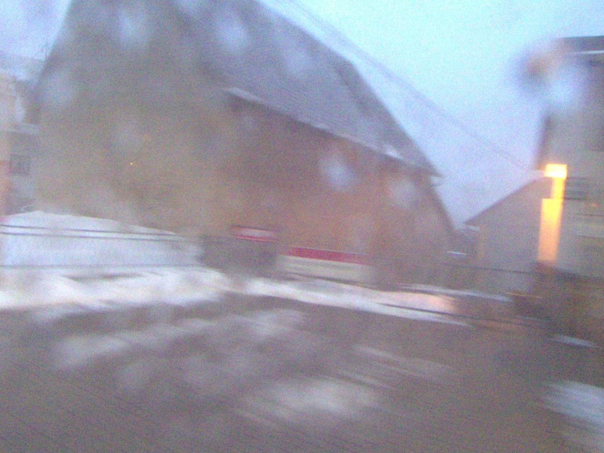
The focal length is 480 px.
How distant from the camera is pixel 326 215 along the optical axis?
30.5 feet

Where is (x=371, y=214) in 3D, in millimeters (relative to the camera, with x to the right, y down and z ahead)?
(1312, -211, 9011)

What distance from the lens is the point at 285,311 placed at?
9.25 metres

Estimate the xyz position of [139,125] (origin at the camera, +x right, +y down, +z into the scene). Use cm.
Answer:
(-420, -251, 1240)

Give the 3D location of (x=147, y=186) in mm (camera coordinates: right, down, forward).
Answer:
(-3853, -944, 11927)

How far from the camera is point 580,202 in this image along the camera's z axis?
7.85m

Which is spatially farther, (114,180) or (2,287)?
(114,180)

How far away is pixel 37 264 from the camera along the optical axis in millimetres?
7465

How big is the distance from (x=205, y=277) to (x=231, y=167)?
10.4ft

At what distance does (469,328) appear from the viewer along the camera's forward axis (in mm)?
7969

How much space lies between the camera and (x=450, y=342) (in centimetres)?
685

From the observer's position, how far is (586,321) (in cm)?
766

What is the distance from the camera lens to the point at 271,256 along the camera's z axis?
9427mm

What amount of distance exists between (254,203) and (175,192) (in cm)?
191

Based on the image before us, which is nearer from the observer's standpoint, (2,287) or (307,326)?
(2,287)

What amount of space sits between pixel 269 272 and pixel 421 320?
419 centimetres

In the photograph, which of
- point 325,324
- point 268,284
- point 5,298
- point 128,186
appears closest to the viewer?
point 5,298

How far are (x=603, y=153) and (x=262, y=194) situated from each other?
726 cm

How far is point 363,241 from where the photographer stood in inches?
355

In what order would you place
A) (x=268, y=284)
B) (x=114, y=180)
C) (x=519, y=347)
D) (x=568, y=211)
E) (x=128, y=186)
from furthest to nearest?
(x=128, y=186) > (x=114, y=180) > (x=268, y=284) > (x=568, y=211) > (x=519, y=347)

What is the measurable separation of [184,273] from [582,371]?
21.1ft

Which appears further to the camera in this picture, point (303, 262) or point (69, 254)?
point (303, 262)

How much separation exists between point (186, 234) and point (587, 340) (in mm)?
8210
